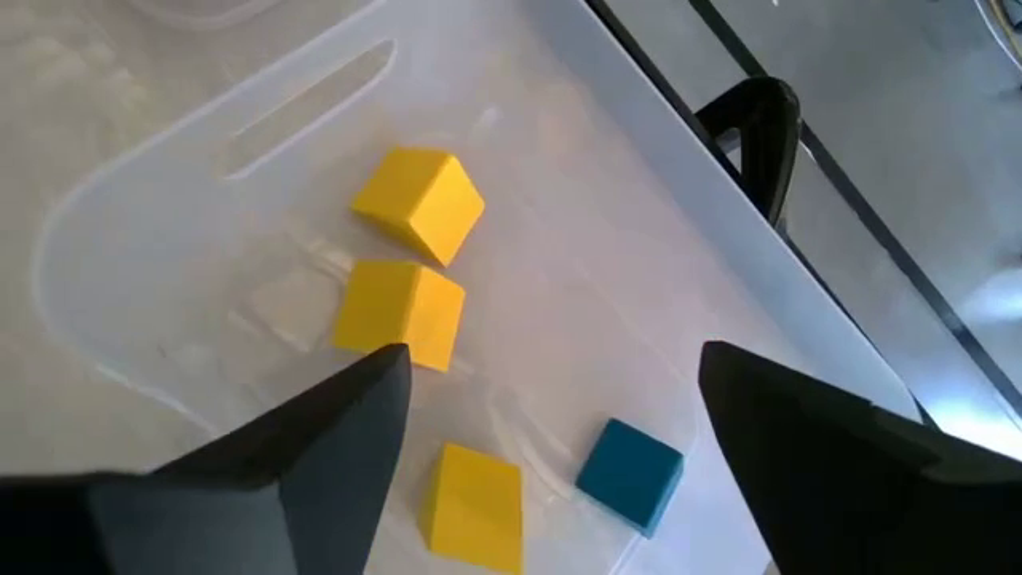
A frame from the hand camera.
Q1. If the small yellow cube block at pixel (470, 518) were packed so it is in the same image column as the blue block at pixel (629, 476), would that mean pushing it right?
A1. yes

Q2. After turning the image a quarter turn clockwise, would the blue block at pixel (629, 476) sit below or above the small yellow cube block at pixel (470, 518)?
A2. below

